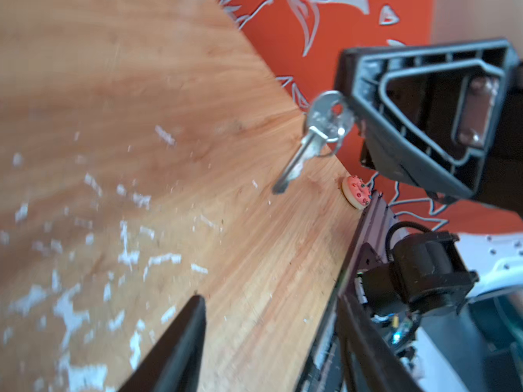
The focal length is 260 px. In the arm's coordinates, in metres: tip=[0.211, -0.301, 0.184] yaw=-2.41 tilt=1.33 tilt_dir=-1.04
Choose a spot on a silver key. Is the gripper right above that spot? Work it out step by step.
Silver key: pixel (318, 136)
Where the gripper would land: (120, 377)
Gap right in the picture ~ -0.009 m, ignoring height (the point only appears right of the landing spot because of the viewpoint)
Gap up in the picture ~ 0.043 m
Picture right, in the arm's axes = (cos(yaw), sin(yaw)) = (cos(-2.41), sin(-2.41)) = (-0.744, -0.668)
Picture up, in the arm's axes = (-sin(yaw), cos(yaw)) = (0.668, -0.744)
Move = gap right * picture right + gap up * picture up = -0.009 * (-0.744, -0.668) + 0.043 * (0.668, -0.744) = (0.035, -0.026) m
Target = tip + move = (0.211, -0.301) + (0.035, -0.026) = (0.246, -0.327) m
Length of the move = sqrt(0.035**2 + (-0.026)**2) = 0.044 m
Lined up (within 0.02 m)? 0.044 >= 0.02, so no
